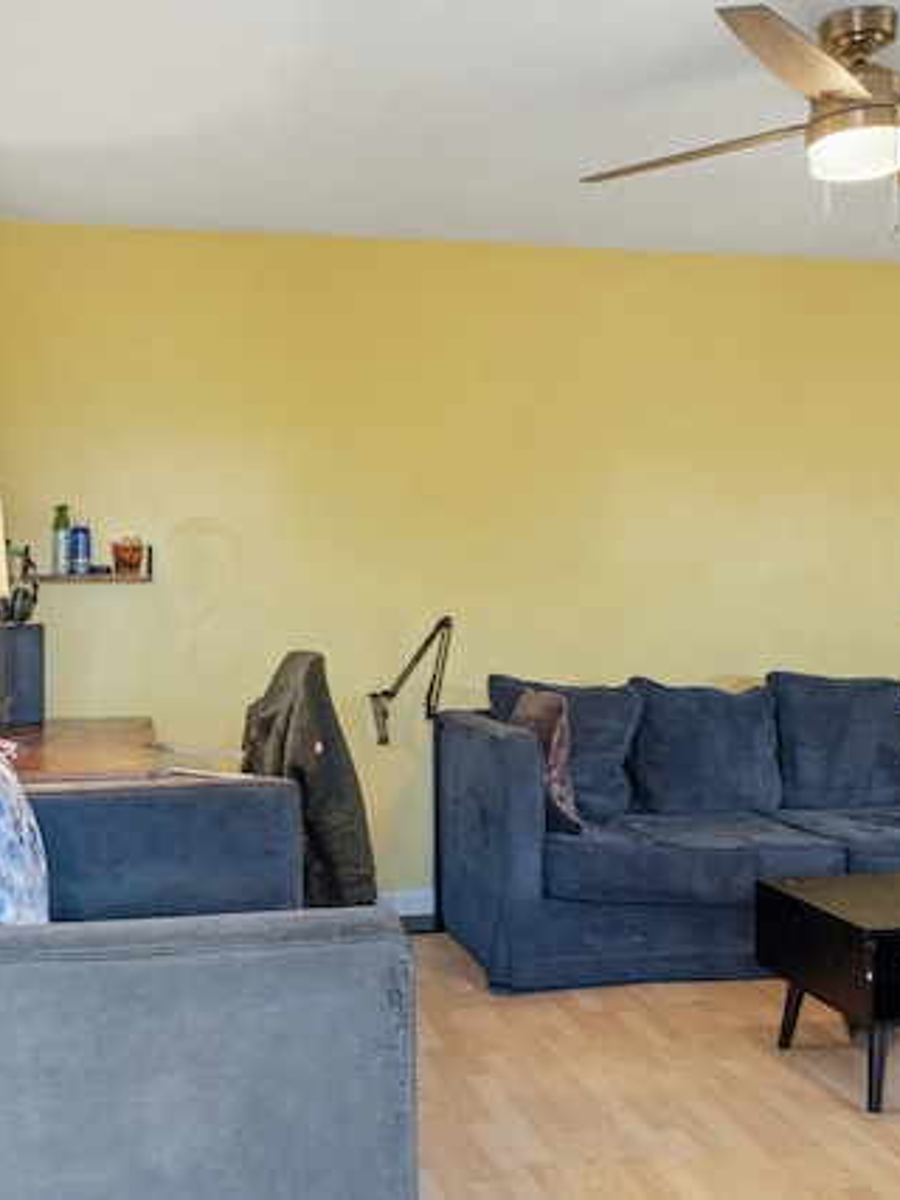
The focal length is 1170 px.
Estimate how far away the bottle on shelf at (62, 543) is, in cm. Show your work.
Edges: (61, 503), (60, 575)
Physical span: about 25.7 cm
Span in the image = sqrt((61 - 60)^2 + (575 - 503)^2) = 72 px
Distance = focal length * physical span / span in the image = 1170 * 25.7 / 72 = 417.6 cm
